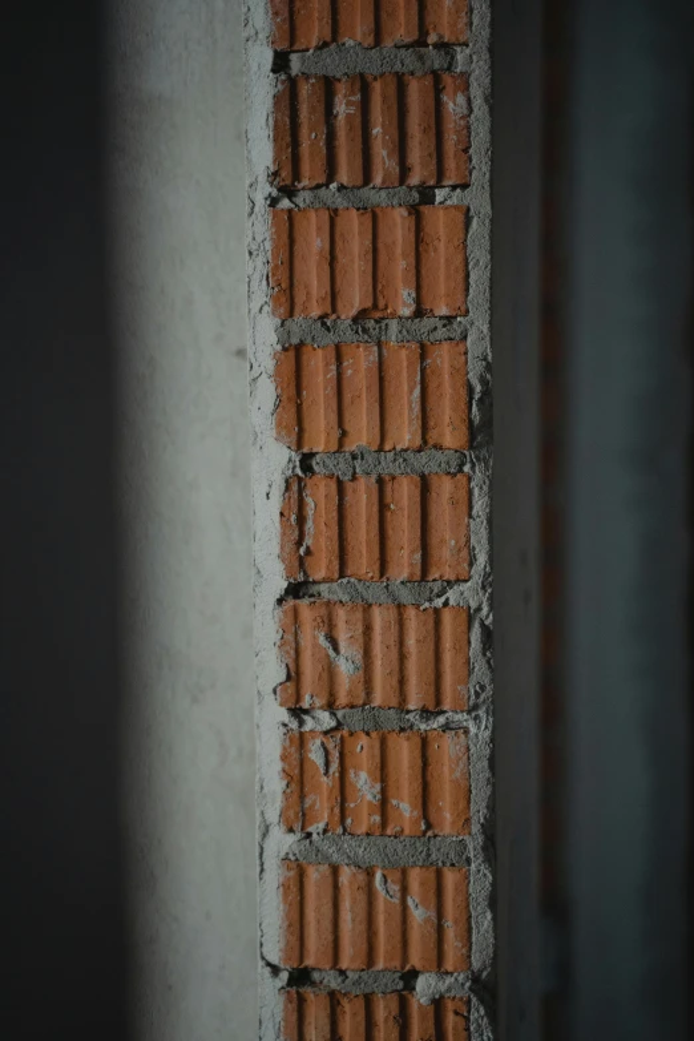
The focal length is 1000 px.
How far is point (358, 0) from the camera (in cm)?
58.0
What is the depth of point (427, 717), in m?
0.606
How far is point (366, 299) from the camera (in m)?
0.591
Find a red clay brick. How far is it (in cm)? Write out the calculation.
Pixel: (368, 262)
Endpoints: (270, 265), (465, 259)
Size in pixels = sqrt((465 - 270)**2 + (265 - 259)**2) = 195 px
Actual size ~ 11.5 cm
Depth = focal length * actual size / size in pixels = 1000 * 11.5 / 195 = 59.0 cm
